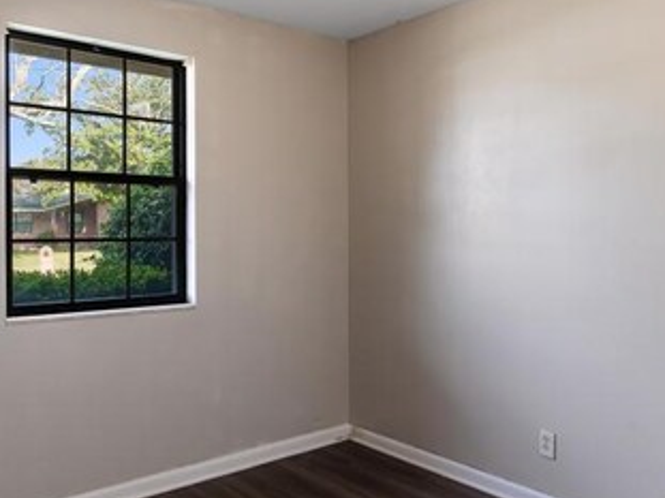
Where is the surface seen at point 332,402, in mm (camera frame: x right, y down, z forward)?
(-15, 938, 3877)

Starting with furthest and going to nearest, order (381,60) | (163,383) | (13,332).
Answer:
(381,60) > (163,383) > (13,332)

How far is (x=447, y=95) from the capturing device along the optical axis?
336 cm

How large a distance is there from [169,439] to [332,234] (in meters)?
1.52

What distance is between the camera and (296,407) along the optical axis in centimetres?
367

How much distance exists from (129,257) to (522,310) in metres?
1.91

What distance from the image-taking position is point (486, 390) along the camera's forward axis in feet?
10.5

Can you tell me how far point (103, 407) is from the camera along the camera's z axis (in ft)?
9.42

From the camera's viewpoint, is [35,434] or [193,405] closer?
[35,434]

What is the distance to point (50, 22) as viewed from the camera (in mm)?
2655

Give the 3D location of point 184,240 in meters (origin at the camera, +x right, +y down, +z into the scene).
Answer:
(-0.77, -0.05, 3.21)

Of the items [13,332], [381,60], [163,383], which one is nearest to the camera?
[13,332]

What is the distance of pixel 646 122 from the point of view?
2.65 metres

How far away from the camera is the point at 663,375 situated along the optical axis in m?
2.63

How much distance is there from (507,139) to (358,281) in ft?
4.07

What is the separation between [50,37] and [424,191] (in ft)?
6.63

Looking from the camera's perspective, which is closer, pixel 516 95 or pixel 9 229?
pixel 9 229

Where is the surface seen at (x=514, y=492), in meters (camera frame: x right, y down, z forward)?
(0.85, 1.16, 3.10)

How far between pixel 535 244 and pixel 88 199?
210 cm

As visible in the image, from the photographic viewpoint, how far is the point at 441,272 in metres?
3.41

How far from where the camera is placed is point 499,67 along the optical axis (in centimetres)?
314

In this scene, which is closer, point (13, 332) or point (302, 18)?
point (13, 332)

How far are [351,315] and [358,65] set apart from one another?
152cm
